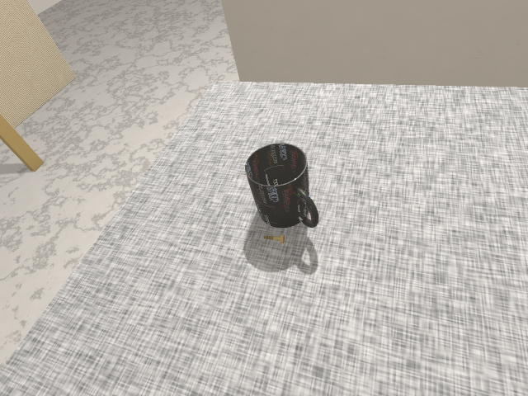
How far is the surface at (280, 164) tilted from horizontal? ~89°
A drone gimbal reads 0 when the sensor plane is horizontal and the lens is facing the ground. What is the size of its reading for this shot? ~42°
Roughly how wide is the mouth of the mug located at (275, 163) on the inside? ~8 cm
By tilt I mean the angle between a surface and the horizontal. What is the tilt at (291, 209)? ~88°
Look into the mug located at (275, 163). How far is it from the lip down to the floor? ~9 cm
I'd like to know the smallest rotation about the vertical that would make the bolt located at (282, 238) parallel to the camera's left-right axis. ~14°
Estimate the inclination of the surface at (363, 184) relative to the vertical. ~90°
